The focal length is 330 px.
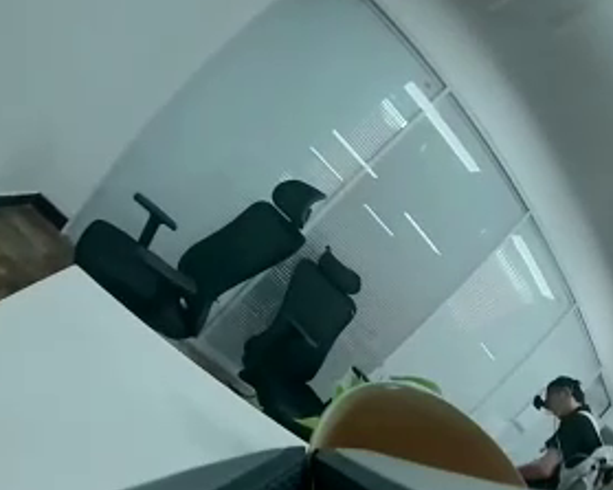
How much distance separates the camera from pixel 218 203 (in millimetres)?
1892

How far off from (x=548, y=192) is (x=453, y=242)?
93.7cm

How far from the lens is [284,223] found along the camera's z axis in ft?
4.53

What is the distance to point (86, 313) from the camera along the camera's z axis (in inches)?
12.86

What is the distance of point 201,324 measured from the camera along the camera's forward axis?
1233 mm

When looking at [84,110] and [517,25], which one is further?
[517,25]

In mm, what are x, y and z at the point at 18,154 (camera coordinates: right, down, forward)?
(-1295, -443, 1218)

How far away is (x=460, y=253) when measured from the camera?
7.121ft

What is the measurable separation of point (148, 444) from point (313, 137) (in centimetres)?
188.2

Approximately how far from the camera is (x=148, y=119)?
176.8 cm

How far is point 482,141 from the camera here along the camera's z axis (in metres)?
2.09

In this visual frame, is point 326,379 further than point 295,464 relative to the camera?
Yes

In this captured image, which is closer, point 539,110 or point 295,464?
point 295,464

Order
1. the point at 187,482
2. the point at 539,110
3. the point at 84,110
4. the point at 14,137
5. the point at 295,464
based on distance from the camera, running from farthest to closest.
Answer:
the point at 539,110, the point at 84,110, the point at 14,137, the point at 295,464, the point at 187,482

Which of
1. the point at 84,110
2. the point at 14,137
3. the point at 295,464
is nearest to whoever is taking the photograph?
the point at 295,464

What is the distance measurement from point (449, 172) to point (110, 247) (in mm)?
1973

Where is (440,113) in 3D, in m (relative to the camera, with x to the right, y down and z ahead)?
(0.861, -0.867, 2.026)

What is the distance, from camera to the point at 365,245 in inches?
80.95

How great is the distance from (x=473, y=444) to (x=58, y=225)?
7.241 feet

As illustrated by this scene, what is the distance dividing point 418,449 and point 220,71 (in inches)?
81.70

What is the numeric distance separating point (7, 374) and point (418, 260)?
2.17 metres

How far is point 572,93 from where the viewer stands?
2096mm

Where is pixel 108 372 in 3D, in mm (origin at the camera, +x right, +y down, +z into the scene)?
(-196, 122, 282)
